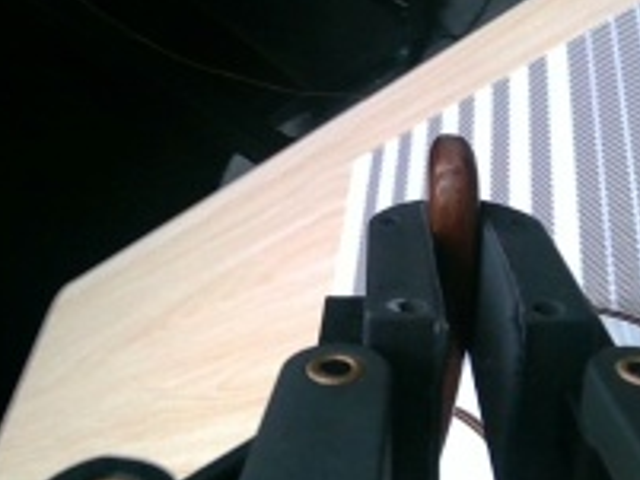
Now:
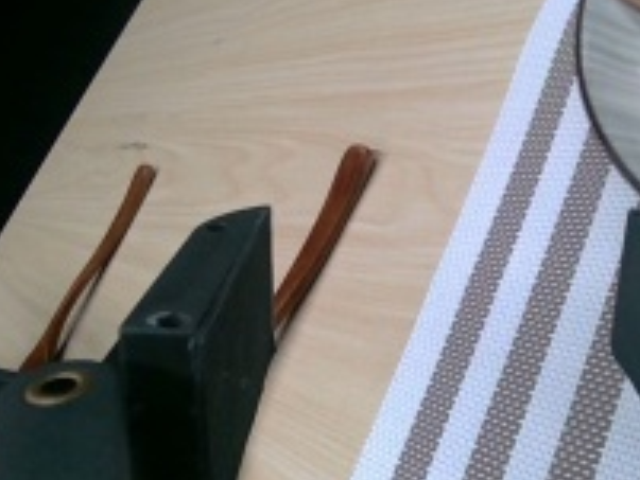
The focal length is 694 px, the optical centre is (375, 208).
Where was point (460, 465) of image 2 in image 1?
out of view
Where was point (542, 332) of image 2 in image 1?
out of view
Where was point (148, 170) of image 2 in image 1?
out of view
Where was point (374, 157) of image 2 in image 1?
out of view
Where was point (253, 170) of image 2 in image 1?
out of view
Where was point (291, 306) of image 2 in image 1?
out of view
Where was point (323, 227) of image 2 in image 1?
out of view
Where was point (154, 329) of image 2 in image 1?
on the gripper
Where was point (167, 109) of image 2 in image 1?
out of view
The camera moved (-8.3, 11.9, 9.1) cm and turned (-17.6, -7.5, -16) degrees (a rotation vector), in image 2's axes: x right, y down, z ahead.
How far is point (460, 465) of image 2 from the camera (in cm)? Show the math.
In image 1: out of view, so can't triangulate
Estimated depth ≈ 18.0 cm
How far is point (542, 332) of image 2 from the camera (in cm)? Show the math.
In image 1: out of view, so can't triangulate
Estimated depth ≈ 18.3 cm
